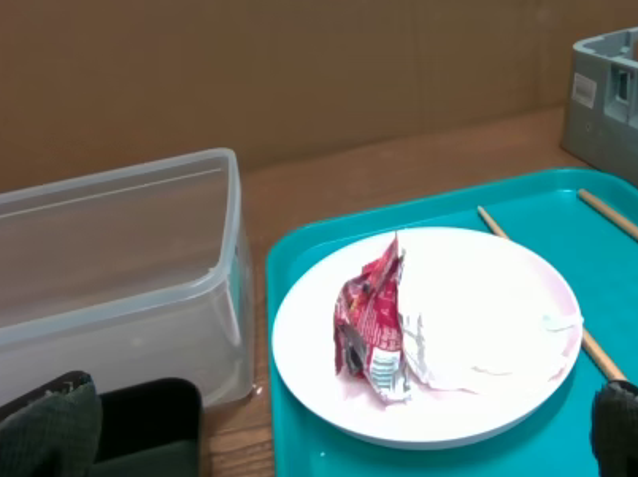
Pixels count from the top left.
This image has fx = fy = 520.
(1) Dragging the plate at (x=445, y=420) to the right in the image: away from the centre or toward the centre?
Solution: away from the centre
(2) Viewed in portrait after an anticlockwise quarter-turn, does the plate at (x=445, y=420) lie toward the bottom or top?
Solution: top
